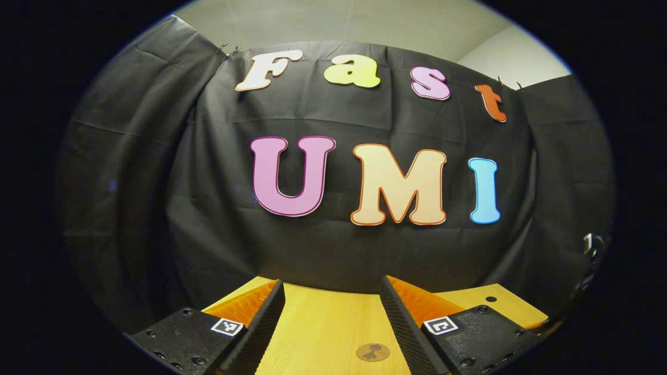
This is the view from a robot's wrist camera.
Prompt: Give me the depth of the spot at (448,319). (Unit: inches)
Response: about 2.3 inches

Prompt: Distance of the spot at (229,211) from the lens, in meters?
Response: about 0.648 meters

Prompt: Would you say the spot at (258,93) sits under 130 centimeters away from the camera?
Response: yes

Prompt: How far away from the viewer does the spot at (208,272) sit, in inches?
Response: about 23.7 inches

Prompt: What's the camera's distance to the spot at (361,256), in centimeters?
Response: about 62.7 centimeters

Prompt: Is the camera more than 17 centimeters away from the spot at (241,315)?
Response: no

